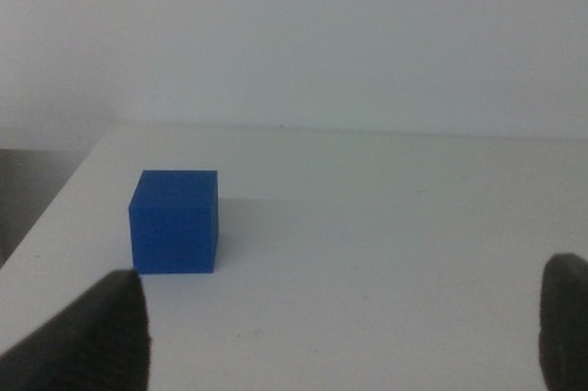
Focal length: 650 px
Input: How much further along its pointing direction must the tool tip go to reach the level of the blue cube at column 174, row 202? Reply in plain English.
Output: The approach-axis offset between the TCP and the blue cube at column 174, row 202 is 276 mm.
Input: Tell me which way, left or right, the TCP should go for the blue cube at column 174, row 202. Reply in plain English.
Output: For alignment with the blue cube at column 174, row 202, the direction of travel is left.
